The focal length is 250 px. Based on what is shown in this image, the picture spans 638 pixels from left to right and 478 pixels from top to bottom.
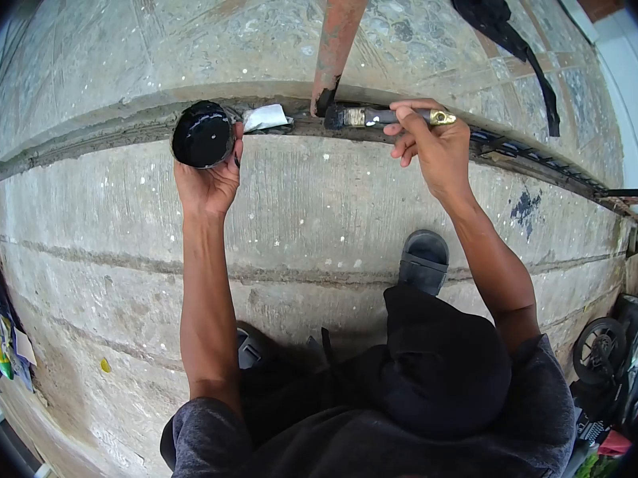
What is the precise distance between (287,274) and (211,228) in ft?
0.909

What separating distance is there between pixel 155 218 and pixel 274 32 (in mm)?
498

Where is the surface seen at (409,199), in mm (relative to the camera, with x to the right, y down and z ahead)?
(200, -86, 516)

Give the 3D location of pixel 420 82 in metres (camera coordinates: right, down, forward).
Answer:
(0.232, -0.354, 0.437)

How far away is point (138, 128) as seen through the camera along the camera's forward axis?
1.622 ft

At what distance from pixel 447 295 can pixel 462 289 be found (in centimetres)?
5.3

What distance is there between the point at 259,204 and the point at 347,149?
0.707 ft

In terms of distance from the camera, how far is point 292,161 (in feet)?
1.573

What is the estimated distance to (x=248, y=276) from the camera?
1.767 ft

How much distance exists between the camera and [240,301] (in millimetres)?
550

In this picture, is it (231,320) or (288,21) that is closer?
(231,320)

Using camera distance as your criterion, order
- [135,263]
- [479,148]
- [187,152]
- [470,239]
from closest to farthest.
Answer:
[470,239] → [187,152] → [135,263] → [479,148]

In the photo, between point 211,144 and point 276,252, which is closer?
point 211,144

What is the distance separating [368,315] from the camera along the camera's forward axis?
1.904 ft

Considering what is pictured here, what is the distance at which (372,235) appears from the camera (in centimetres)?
52.9

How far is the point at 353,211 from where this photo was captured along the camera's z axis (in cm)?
51.5

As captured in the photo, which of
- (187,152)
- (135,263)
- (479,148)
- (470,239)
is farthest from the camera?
(479,148)

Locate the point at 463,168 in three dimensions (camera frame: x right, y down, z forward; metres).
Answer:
(0.154, -0.074, 0.221)

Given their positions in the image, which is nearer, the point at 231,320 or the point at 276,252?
the point at 231,320

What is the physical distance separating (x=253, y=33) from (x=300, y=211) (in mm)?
418

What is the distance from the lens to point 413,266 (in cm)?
49.4

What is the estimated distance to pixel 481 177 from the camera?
0.516 metres

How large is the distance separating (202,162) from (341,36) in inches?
9.40
